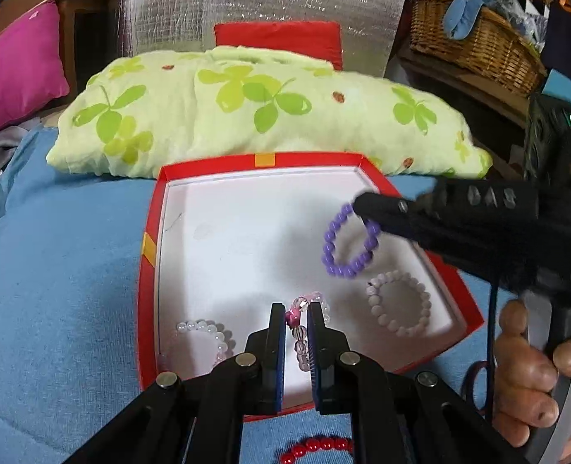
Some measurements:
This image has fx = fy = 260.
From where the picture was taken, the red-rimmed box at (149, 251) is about 0.190 m away.
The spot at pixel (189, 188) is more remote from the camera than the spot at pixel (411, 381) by 0.217 m.
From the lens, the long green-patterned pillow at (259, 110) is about 0.293 m away.
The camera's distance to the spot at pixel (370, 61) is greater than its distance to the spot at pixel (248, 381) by 0.677 m.
